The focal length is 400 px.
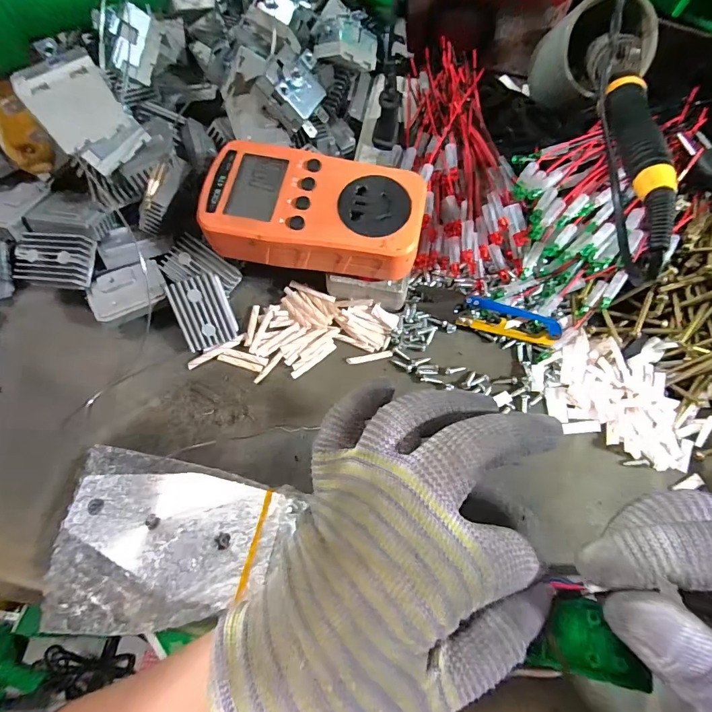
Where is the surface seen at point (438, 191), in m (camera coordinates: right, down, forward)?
(0.055, -0.111, 0.271)

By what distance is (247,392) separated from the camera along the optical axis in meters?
0.263

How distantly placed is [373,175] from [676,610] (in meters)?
0.238

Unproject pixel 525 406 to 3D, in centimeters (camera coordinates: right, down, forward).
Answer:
(11.2, 3.4, 26.6)

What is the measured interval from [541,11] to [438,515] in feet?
1.266

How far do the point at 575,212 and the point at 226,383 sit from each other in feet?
0.832

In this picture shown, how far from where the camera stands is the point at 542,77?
1.016ft

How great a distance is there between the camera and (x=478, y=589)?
13.5 centimetres

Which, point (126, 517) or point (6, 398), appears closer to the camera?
point (126, 517)

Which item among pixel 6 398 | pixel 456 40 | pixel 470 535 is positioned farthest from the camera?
pixel 456 40

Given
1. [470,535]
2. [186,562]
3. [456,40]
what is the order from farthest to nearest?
[456,40] > [186,562] > [470,535]

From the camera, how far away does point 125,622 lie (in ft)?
0.687

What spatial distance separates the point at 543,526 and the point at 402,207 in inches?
8.17

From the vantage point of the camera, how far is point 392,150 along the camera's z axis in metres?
0.282

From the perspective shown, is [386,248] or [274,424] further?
[274,424]

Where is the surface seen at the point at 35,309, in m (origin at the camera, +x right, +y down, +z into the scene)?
(-0.218, -0.032, 0.274)

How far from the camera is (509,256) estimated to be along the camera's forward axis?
10.82 inches

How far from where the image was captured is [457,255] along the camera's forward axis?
265 millimetres

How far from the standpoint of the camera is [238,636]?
0.511 feet

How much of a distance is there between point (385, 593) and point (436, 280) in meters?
0.202

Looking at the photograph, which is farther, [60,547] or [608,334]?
[608,334]

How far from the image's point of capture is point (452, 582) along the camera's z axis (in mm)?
132

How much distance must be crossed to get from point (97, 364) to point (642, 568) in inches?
11.99
